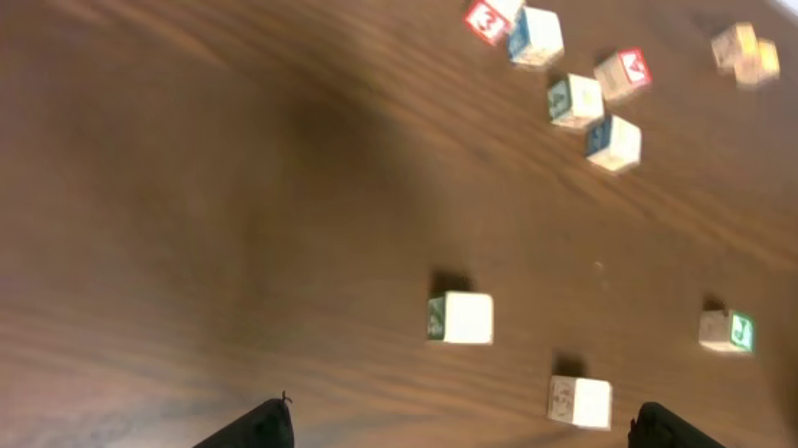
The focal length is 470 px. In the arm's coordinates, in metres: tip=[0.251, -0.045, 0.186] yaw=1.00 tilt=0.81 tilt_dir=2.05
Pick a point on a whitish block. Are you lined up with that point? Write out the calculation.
Whitish block: pixel (579, 395)
Spot straight below the gripper: (300, 385)
Error right in the image ≈ 0.174 m
Error up in the image ≈ -0.007 m
Image right, in the arm's axes = (cos(yaw), sin(yaw)) = (cos(1.00), sin(1.00)) = (0.540, 0.841)
Image up, in the arm's axes = (-sin(yaw), cos(yaw)) = (-0.841, 0.540)
Move = error right · image right + error up · image up = 0.174 · (0.540, 0.841) + (-0.007) · (-0.841, 0.540) = (0.100, 0.143) m
New position = tip + move = (0.251, -0.045) + (0.100, 0.143) = (0.351, 0.098) m
Length of the move = √(0.100² + 0.143²) = 0.174 m
Lined up (within 0.02 m)? 0.174 ≥ 0.02, so no
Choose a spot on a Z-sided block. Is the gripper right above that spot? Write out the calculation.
Z-sided block: pixel (461, 308)
Spot straight below the gripper: (300, 385)
Error right in the image ≈ 0.084 m
Error up in the image ≈ 0.045 m
Image right, in the arm's axes = (cos(yaw), sin(yaw)) = (cos(1.00), sin(1.00)) = (0.540, 0.841)
Image up, in the arm's axes = (-sin(yaw), cos(yaw)) = (-0.841, 0.540)
Move = error right · image right + error up · image up = 0.084 · (0.540, 0.841) + 0.045 · (-0.841, 0.540) = (0.008, 0.095) m
New position = tip + move = (0.251, -0.045) + (0.008, 0.095) = (0.259, 0.050) m
Length of the move = √(0.008² + 0.095²) = 0.095 m
Lined up (within 0.02 m)? 0.095 ≥ 0.02, so no
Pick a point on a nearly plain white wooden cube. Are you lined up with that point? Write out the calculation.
Nearly plain white wooden cube: pixel (614, 136)
Spot straight below the gripper: (300, 385)
Error right in the image ≈ 0.215 m
Error up in the image ≈ 0.188 m
Image right, in the arm's axes = (cos(yaw), sin(yaw)) = (cos(1.00), sin(1.00)) = (0.540, 0.841)
Image up, in the arm's axes = (-sin(yaw), cos(yaw)) = (-0.841, 0.540)
Move = error right · image right + error up · image up = 0.215 · (0.540, 0.841) + 0.188 · (-0.841, 0.540) = (-0.042, 0.282) m
New position = tip + move = (0.251, -0.045) + (-0.042, 0.282) = (0.209, 0.237) m
Length of the move = √((-0.042)² + 0.282²) = 0.285 m
Lined up (within 0.02 m)? 0.285 ≥ 0.02, so no
